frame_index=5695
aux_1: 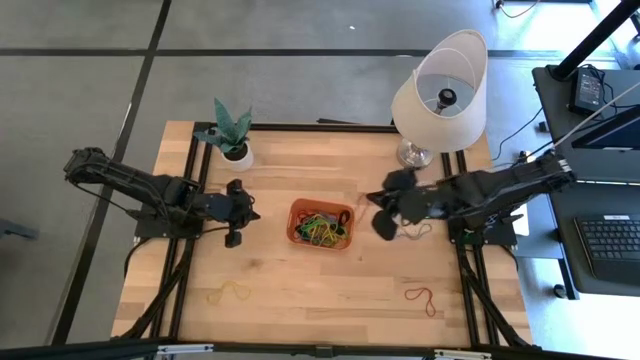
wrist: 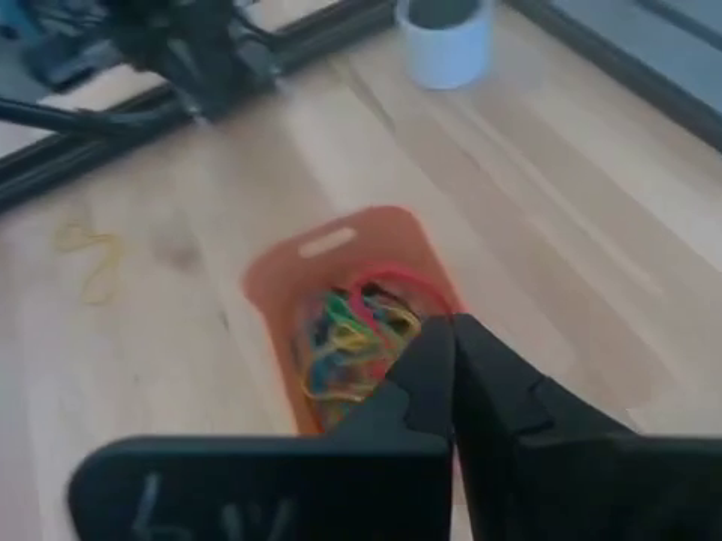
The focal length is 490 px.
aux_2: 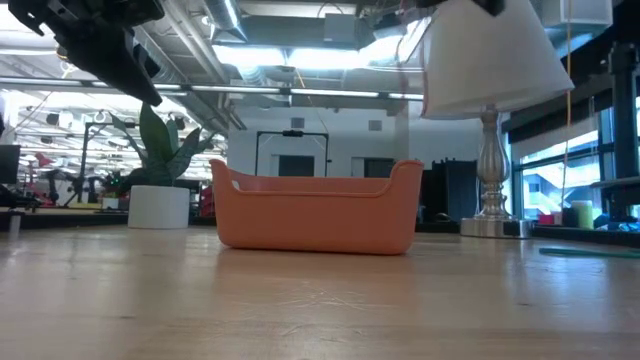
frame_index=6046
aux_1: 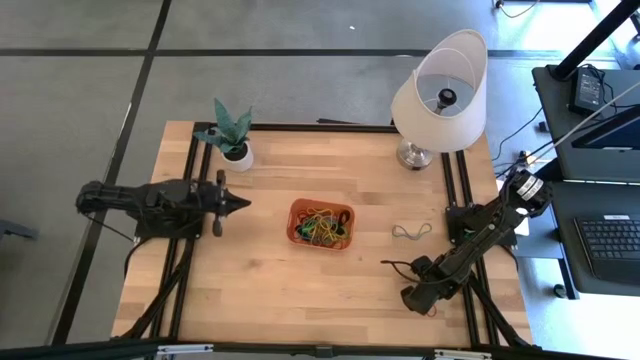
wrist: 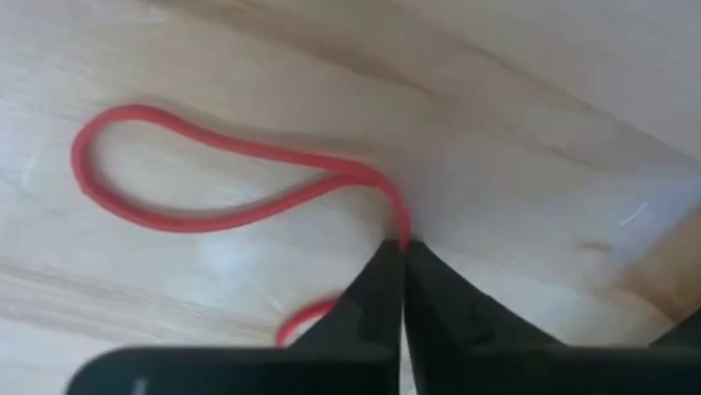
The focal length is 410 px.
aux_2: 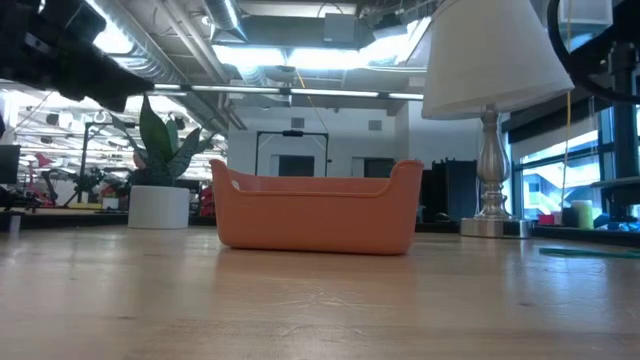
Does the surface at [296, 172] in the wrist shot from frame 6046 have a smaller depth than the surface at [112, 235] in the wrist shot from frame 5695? Yep
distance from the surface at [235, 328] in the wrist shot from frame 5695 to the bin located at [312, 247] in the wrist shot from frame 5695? Approximately 0.114 meters
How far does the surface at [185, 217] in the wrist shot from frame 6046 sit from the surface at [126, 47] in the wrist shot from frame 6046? Approximately 0.037 meters
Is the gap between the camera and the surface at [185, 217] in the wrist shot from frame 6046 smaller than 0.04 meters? Nope
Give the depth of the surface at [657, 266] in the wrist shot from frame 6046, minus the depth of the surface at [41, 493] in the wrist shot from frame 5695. -0.299 meters
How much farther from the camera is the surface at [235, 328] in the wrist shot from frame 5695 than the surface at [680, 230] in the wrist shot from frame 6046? 0.354 meters
